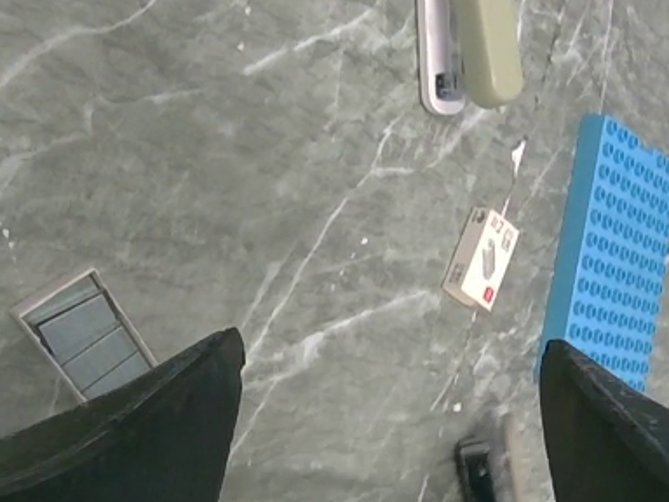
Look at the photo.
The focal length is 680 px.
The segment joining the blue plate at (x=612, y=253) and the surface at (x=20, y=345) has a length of 375 millimetres.
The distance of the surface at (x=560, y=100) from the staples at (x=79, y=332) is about 333 millimetres.
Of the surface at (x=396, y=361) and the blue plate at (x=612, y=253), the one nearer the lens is the surface at (x=396, y=361).
